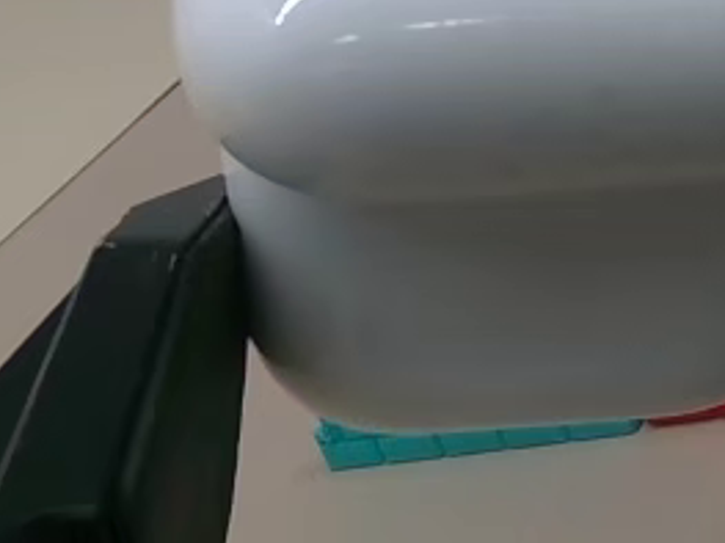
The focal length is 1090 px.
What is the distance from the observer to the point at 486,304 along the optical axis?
8.8 centimetres

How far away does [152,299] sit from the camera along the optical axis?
0.243 feet

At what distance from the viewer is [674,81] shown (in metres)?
0.069

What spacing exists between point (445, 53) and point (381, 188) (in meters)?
0.011

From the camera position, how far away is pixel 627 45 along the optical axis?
69mm

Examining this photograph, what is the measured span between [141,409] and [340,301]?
25 millimetres

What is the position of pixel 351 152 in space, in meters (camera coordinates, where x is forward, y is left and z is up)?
(0.074, 0.001, 0.008)

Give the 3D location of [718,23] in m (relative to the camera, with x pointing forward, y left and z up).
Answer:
(0.068, -0.023, 0.016)

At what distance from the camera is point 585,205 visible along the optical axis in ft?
0.268

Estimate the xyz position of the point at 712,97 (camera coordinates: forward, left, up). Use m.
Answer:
(0.070, -0.023, 0.011)

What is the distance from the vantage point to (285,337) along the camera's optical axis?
0.303 ft

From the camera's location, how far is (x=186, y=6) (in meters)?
0.075

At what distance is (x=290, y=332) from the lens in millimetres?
92

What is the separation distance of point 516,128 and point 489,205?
0.011 m

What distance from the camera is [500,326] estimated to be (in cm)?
8.9

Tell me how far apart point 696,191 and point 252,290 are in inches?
1.45
